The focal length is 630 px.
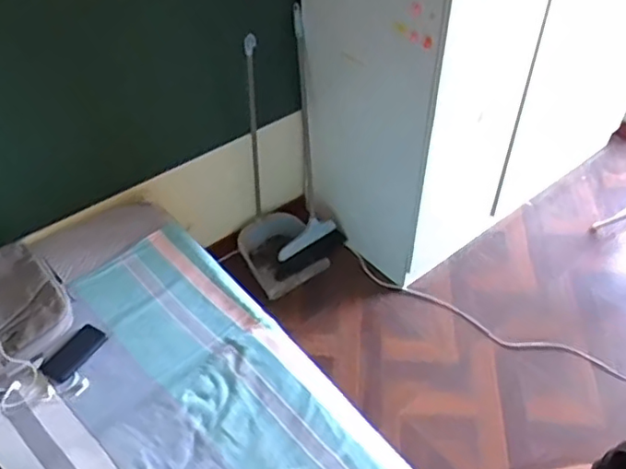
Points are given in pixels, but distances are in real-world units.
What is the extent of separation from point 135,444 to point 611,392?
120.7 centimetres

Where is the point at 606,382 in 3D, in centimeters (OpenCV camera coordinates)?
(78.6, 39.8, 164.8)

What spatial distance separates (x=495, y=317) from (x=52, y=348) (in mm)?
1224

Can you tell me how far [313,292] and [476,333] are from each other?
51.5cm

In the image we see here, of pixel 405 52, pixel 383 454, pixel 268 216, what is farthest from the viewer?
pixel 268 216

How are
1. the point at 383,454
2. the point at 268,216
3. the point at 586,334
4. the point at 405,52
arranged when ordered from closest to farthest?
the point at 383,454
the point at 405,52
the point at 586,334
the point at 268,216

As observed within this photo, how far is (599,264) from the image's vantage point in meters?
1.947

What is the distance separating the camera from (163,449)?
46.60 inches

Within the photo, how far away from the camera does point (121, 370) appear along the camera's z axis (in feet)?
4.395

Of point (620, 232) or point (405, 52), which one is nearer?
point (405, 52)

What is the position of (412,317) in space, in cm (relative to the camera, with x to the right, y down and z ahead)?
(29.0, 24.2, 181.8)

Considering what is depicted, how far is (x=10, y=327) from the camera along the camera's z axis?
1.380m

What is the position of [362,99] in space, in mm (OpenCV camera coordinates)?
(147, -400, 1852)

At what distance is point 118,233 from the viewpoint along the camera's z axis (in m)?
1.563

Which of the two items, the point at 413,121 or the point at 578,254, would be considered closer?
the point at 413,121

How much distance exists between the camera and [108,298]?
57.15 inches

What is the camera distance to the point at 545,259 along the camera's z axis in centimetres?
196.8

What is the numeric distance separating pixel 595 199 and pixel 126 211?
142.5 cm

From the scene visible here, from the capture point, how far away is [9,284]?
1463 mm

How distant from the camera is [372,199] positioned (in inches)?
77.90

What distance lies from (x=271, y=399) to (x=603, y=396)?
37.05 inches

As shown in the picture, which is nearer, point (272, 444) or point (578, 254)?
point (272, 444)

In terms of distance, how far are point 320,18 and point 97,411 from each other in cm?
116.3
